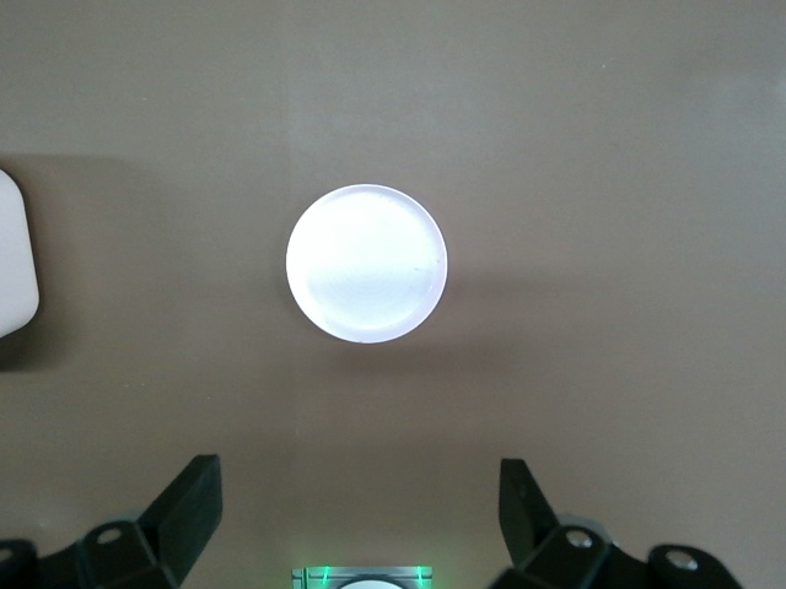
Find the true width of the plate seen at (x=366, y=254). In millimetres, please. 184 millimetres.
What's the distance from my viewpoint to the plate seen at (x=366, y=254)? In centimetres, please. 56.1 centimetres.
